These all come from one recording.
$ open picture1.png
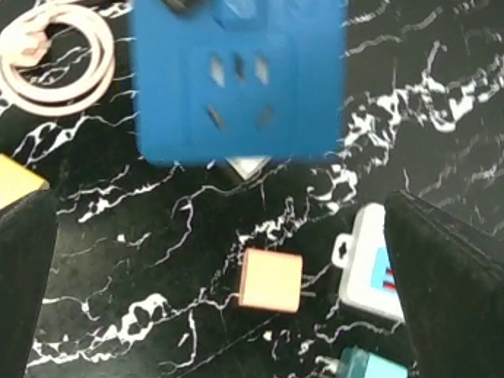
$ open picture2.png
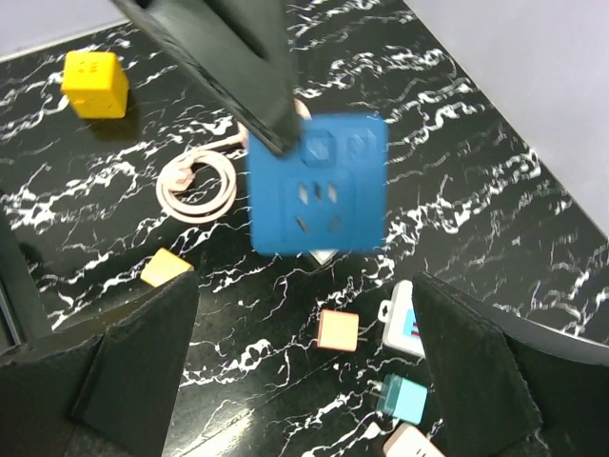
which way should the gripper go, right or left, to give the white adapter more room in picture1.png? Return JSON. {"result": "left"}
